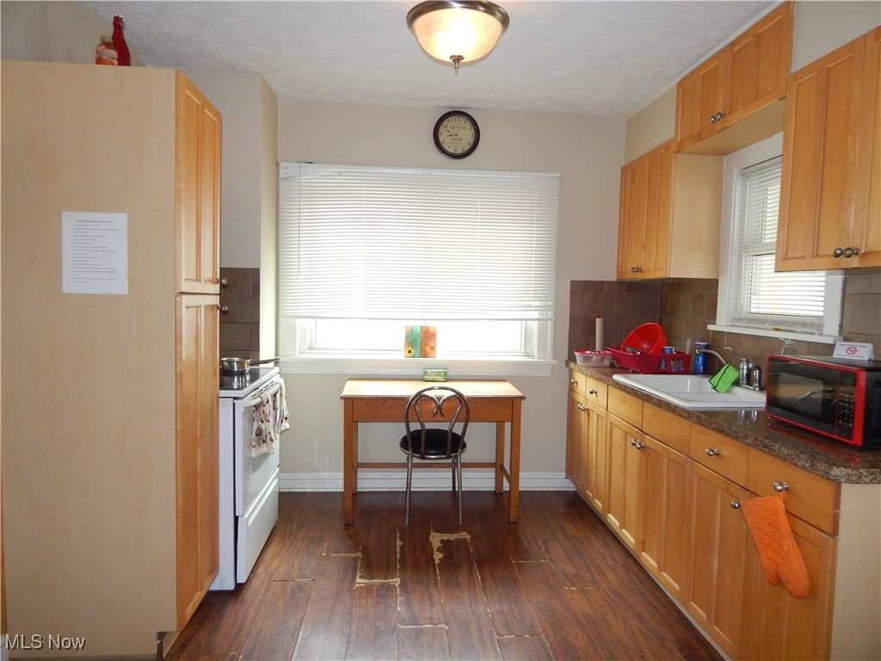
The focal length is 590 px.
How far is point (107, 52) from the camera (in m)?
2.10
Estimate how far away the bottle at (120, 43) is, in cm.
226.9
